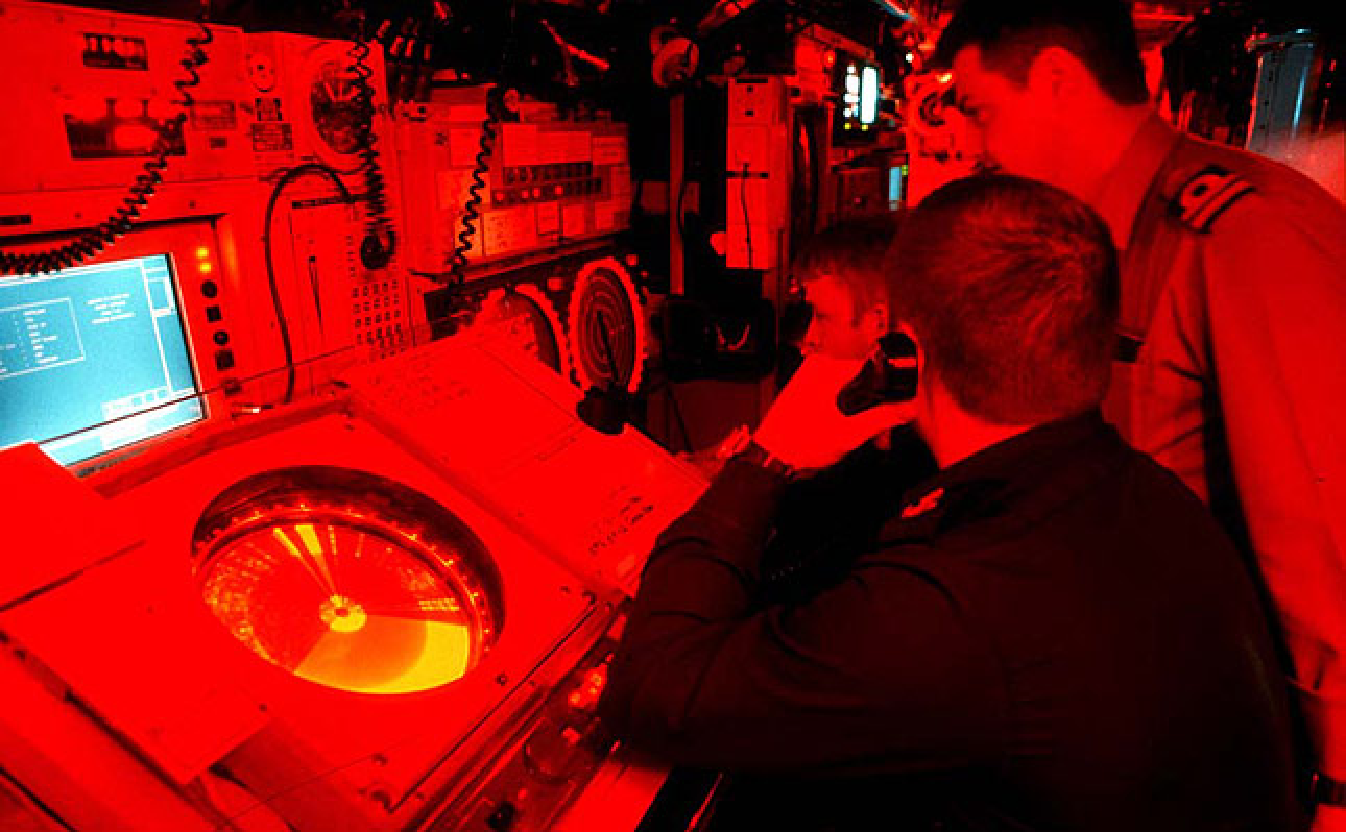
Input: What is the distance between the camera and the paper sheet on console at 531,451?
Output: 121.0 centimetres.
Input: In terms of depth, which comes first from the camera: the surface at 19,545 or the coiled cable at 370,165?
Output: The surface at 19,545.
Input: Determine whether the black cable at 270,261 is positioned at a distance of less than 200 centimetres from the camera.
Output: Yes.
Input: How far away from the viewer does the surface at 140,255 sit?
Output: 118.7 centimetres.
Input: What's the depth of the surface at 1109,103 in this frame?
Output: 118.1 centimetres.
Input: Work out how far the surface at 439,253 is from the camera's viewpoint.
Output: 157.3 centimetres.
